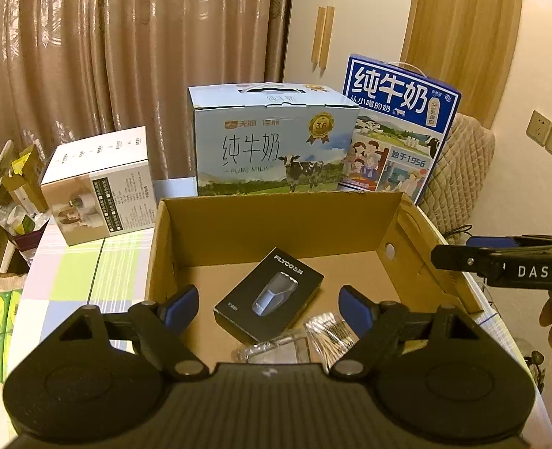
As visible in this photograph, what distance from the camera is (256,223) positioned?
0.373 metres

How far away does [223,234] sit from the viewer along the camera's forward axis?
0.376 meters

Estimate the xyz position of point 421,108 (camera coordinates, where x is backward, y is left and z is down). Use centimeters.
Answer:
(-45.7, -29.3, -23.2)

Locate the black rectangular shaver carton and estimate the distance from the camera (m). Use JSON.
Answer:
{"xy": [269, 297], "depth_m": 0.340}

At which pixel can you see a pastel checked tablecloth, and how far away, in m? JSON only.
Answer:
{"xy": [86, 268], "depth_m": 0.377}

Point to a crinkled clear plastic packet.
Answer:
[272, 348]

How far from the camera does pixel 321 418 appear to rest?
0.149 ft

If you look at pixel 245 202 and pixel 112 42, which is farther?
pixel 112 42

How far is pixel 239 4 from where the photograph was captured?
0.957 meters

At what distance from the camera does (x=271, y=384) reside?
0.057 meters

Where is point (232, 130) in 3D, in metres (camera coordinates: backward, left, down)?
(-0.396, 0.066, -0.144)

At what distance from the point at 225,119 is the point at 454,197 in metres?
0.814

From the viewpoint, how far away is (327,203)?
0.374 metres

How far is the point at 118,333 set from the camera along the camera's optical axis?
81 mm

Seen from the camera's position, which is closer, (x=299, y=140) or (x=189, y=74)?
(x=299, y=140)

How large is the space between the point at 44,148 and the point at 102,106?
0.460 meters

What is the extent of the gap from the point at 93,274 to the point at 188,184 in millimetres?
284

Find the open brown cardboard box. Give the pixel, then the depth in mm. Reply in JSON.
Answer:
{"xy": [276, 218], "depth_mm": 374}

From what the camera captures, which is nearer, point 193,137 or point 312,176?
point 193,137

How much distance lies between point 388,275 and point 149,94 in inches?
50.88

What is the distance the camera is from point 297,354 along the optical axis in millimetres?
283
